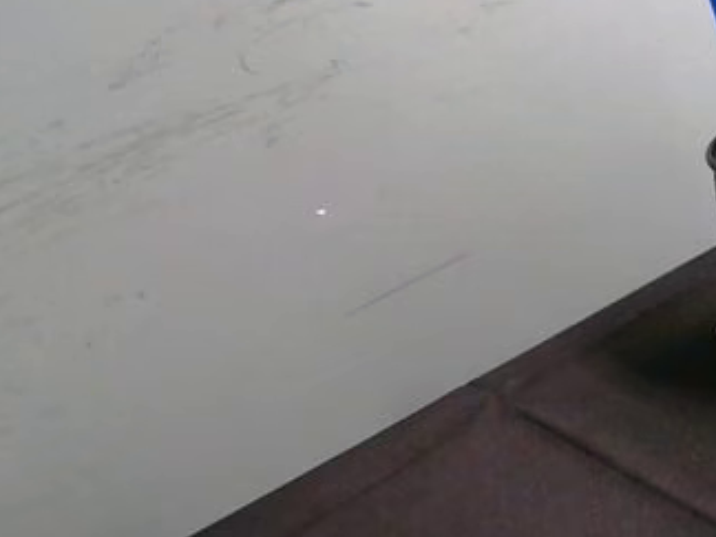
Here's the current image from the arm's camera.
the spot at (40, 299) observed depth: 64.6 cm
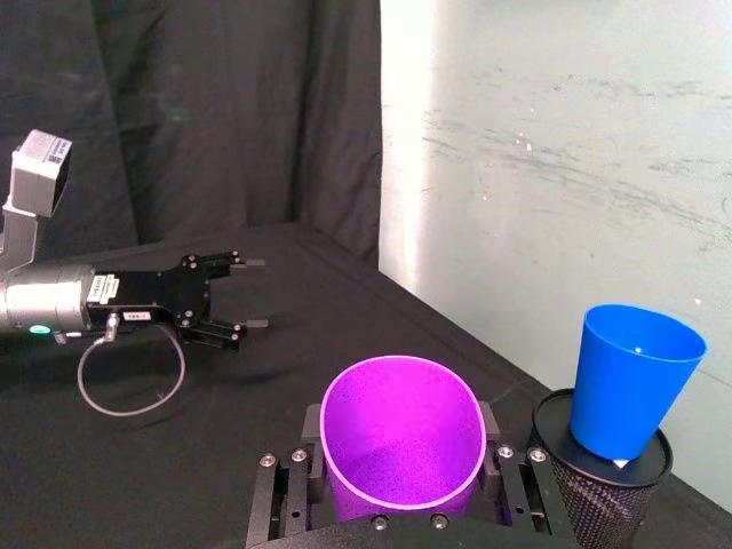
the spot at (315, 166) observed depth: 94.2 cm
